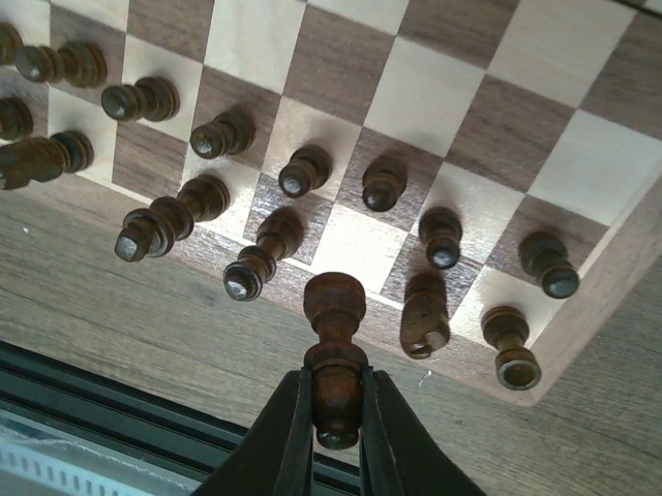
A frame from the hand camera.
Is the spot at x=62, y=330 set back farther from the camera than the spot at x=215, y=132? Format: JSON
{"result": true}

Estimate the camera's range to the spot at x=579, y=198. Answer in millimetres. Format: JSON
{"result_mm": 136}

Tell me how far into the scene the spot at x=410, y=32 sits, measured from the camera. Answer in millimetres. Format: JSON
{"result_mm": 126}

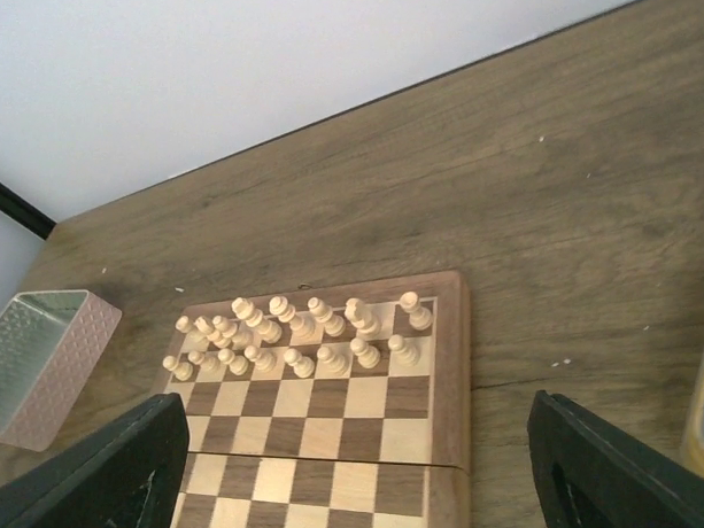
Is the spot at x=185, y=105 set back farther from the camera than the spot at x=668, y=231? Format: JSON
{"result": true}

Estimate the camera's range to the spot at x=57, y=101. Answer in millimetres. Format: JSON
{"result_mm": 641}

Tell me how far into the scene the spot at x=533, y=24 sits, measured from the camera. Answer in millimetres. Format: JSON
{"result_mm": 541}

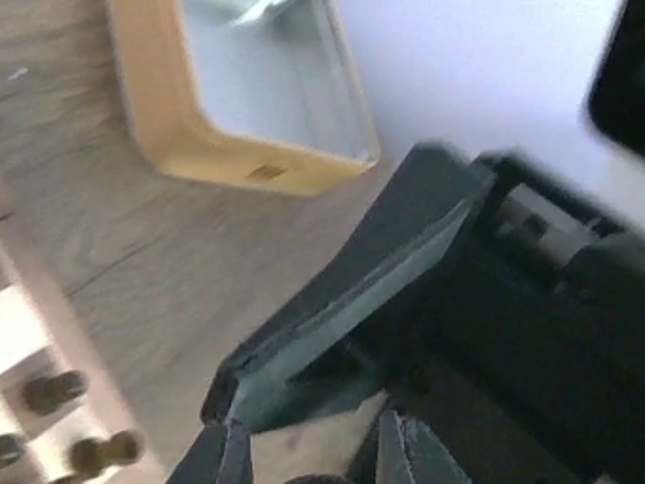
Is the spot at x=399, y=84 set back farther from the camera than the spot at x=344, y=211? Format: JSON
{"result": true}

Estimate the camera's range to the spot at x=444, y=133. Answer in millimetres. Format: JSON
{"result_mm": 729}

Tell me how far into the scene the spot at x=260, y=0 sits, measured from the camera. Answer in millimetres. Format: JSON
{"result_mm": 603}

